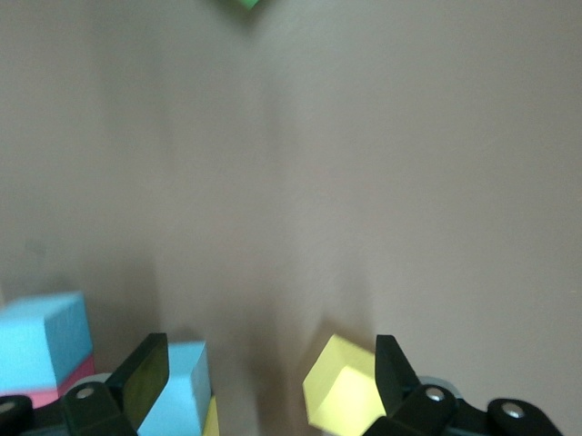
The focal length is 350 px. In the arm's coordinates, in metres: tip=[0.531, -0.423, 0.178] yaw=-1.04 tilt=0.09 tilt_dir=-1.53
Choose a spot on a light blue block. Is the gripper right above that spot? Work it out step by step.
Light blue block: pixel (45, 336)
Going straight down, the gripper lands at: (268, 260)
Error right in the picture ≈ -0.185 m
Error up in the picture ≈ -0.044 m
Picture right, in the arm's axes = (cos(yaw), sin(yaw)) = (cos(-1.04), sin(-1.04)) = (0.506, -0.862)
Picture up, in the arm's axes = (-sin(yaw), cos(yaw)) = (0.862, 0.506)
Move = error right * picture right + error up * picture up = -0.185 * (0.506, -0.862) + (-0.044) * (0.862, 0.506) = (-0.132, 0.137) m
Target = tip + move = (0.531, -0.423) + (-0.132, 0.137) = (0.399, -0.286) m
Length of the move = sqrt((-0.132)^2 + 0.137^2) = 0.190 m
Lined up (within 0.02 m)? 0.190 >= 0.02, so no
